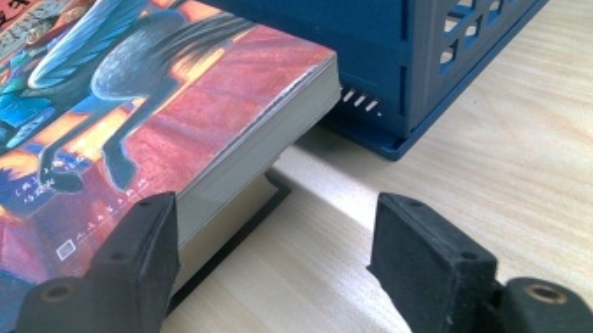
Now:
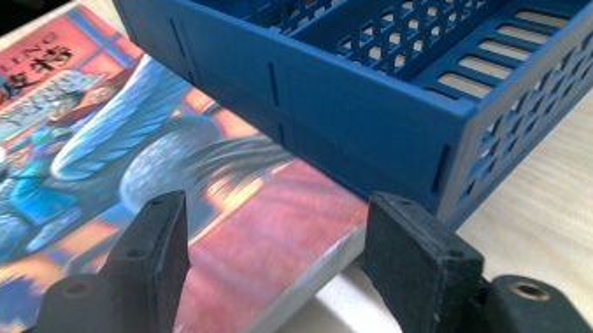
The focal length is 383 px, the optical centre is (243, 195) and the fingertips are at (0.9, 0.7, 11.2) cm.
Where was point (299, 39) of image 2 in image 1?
out of view
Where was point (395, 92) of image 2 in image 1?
out of view
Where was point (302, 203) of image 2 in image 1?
[262, 58]
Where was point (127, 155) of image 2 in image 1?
[97, 57]
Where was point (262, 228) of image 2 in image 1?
[222, 87]
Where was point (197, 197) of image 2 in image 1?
[161, 76]
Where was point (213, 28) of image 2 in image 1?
out of view
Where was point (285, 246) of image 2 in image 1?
[244, 97]
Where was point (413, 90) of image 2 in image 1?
out of view
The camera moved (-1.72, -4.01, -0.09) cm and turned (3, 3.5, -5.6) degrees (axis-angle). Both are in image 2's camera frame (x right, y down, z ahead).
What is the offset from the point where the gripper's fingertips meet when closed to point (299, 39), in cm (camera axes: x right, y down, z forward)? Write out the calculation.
In image 1: out of view, so can't triangulate
Depth by eye: about 16.7 cm
Right of the camera = (x - centre x) * depth / focal length = (299 - 243) * 16.7 / 383 = 2.4 cm
Down from the camera = (y - centre y) * depth / focal length = (39 - 195) * 16.7 / 383 = -6.8 cm
Offset = (right, down, depth) - fingertips = (2.4, -6.8, 16.7) - (0.9, 0.7, 11.2) = (1.5, -7.5, 5.5) cm
Between the fingers? no
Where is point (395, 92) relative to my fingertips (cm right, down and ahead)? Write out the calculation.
In image 1: out of view, so can't triangulate
Depth by eye: about 12.2 cm
Right of the camera = (x - centre x) * depth / focal length = (395 - 243) * 12.2 / 383 = 4.8 cm
Down from the camera = (y - centre y) * depth / focal length = (92 - 195) * 12.2 / 383 = -3.3 cm
Offset = (right, down, depth) - fingertips = (4.8, -3.3, 12.2) - (0.9, 0.7, 11.2) = (3.9, -4.0, 1.0) cm
Between the fingers? no
